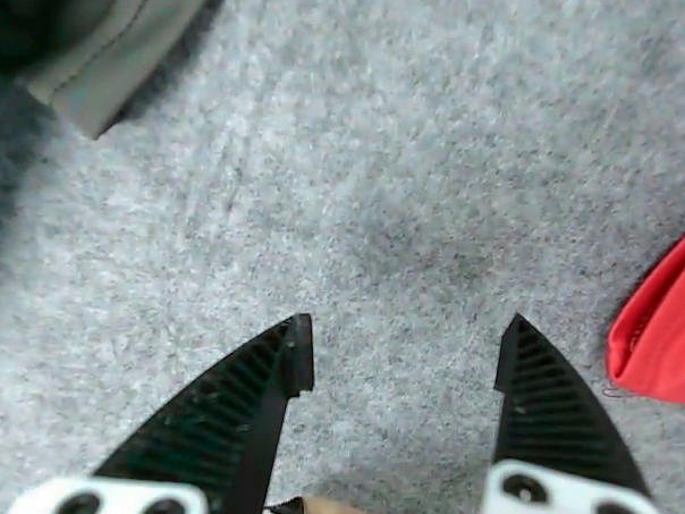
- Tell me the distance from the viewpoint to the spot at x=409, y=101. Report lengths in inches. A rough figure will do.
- Around 5 in
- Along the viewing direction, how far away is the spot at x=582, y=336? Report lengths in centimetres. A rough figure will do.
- Around 17 cm
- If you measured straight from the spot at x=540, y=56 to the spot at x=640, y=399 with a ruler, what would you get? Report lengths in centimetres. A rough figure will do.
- Around 12 cm
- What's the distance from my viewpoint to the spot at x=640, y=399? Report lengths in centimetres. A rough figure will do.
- Around 18 cm
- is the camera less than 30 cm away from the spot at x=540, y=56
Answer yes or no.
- Yes
